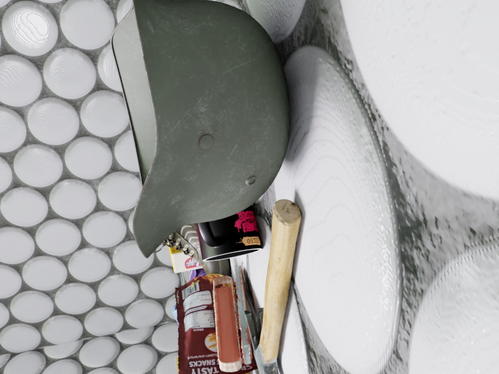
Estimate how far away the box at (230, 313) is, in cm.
80.2
